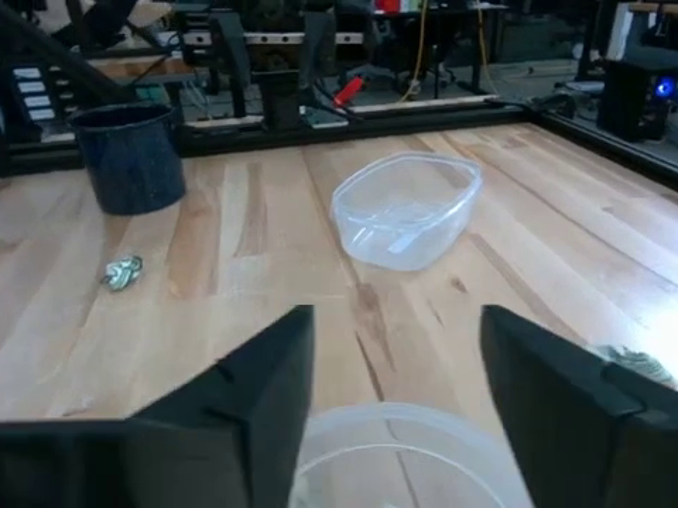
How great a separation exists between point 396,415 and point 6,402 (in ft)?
0.735

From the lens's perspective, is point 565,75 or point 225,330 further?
point 565,75

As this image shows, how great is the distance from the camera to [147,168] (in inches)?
17.71

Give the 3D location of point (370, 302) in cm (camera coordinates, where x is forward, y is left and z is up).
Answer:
(31.7, -2.2, -3.3)

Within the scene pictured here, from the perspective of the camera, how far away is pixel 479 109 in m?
0.687

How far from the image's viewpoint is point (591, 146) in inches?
21.84

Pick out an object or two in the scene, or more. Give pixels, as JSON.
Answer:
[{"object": "packet", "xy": [639, 363]}]

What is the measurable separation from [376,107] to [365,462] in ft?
1.931

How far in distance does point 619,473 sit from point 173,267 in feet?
1.176

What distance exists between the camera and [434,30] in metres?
3.526

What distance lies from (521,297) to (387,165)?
0.583 ft

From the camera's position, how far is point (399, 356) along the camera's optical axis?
0.272m

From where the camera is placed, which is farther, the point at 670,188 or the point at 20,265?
the point at 670,188

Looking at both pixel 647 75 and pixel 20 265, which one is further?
pixel 647 75

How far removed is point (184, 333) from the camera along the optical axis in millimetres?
302

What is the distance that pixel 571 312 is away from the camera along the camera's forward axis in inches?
11.57

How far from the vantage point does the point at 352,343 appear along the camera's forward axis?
283mm

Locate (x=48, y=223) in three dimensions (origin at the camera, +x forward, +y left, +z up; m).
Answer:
(0.459, 0.281, 0.030)
